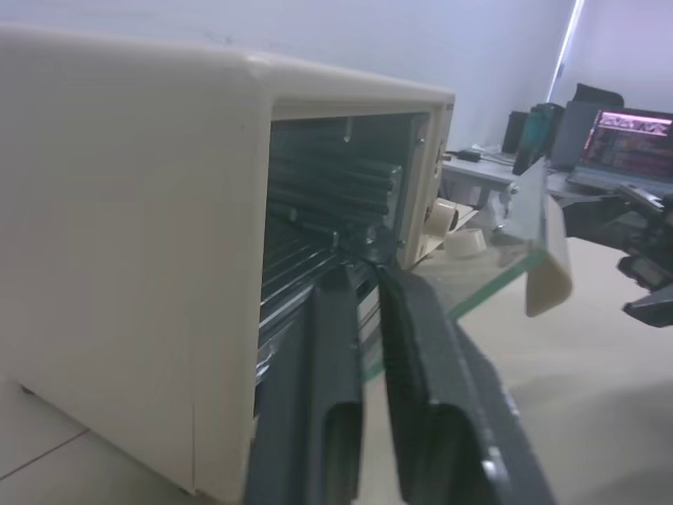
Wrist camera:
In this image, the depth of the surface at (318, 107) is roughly 0.138 m.
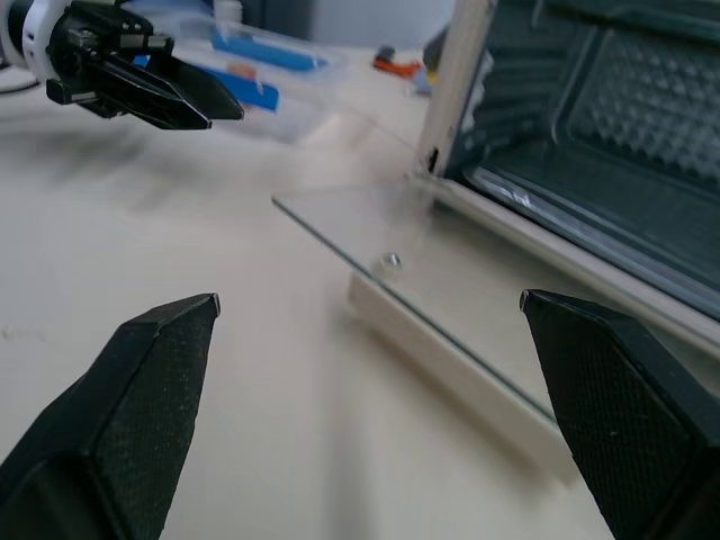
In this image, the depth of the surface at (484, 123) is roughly 0.337 m.
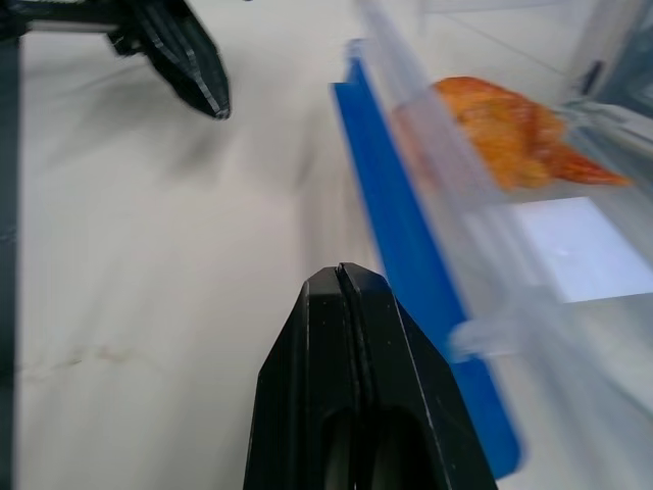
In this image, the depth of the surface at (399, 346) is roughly 0.065 m.
